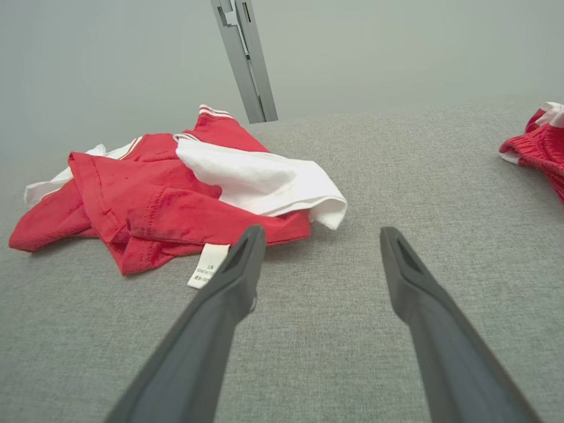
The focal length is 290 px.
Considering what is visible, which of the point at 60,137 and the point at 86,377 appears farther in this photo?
the point at 60,137

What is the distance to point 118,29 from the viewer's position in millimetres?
639

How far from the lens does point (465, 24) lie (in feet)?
1.759

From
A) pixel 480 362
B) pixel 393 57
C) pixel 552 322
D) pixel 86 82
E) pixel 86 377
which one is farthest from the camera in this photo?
pixel 86 82

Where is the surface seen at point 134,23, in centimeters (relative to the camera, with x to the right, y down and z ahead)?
(-31.2, -39.8, 62.8)

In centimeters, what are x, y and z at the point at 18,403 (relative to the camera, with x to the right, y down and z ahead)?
(-15.7, 11.5, 17.7)

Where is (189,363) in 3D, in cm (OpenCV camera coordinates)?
(-2.0, 3.2, 6.3)

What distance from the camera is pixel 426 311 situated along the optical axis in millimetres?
73

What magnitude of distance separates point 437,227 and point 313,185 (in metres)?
0.094

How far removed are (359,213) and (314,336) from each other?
3.97 inches

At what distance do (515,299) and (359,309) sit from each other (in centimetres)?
8.7

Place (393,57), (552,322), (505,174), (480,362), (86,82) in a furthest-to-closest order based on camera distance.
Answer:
(86,82)
(393,57)
(505,174)
(552,322)
(480,362)

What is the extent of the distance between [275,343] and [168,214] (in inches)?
4.84

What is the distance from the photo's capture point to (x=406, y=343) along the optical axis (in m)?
0.145

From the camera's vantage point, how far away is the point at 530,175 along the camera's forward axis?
214 mm

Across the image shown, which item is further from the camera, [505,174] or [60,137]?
[60,137]

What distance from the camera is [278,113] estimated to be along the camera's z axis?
71.9 centimetres

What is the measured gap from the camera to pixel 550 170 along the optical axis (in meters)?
0.189

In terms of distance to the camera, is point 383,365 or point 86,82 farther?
point 86,82

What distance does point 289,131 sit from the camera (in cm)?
37.6

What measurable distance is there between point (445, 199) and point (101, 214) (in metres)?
0.275

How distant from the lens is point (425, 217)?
0.673ft

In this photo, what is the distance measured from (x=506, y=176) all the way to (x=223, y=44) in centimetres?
61.8
